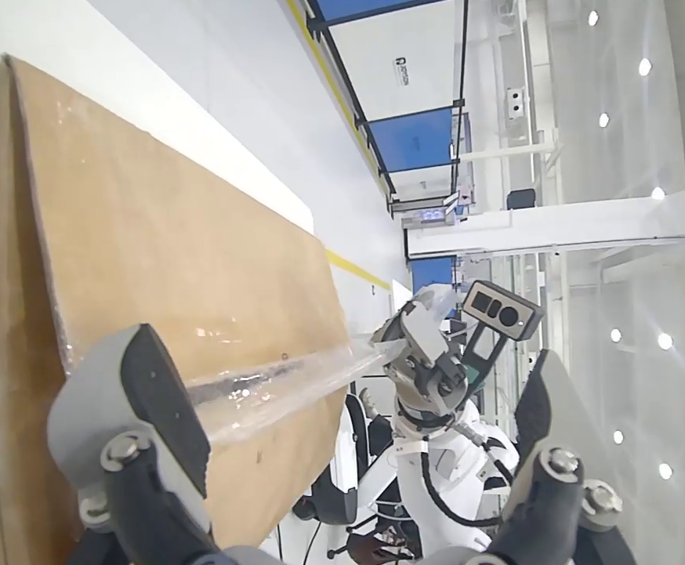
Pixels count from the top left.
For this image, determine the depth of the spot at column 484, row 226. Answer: 7.2 m
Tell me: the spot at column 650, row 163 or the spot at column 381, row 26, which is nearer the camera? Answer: The spot at column 381, row 26
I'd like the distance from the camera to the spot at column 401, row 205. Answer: 6.5 m
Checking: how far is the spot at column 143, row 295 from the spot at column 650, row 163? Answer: 8.3 m
